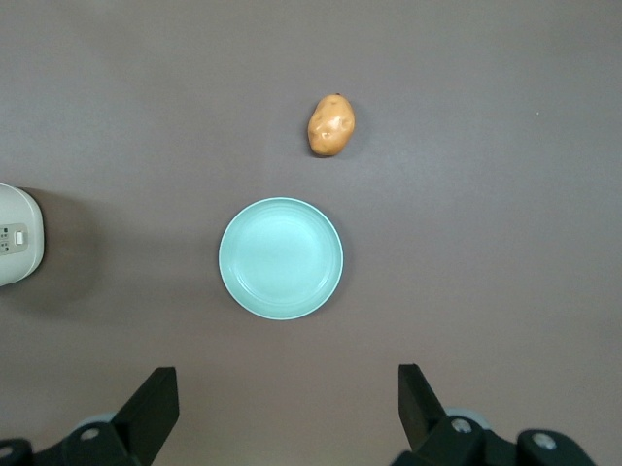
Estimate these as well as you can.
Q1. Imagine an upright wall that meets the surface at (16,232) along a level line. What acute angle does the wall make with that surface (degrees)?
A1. 4

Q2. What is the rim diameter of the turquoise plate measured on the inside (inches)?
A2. 7.3

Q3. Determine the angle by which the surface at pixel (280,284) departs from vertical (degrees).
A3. 89

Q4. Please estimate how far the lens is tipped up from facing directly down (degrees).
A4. 6

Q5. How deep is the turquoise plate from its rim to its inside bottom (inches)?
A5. 0.6

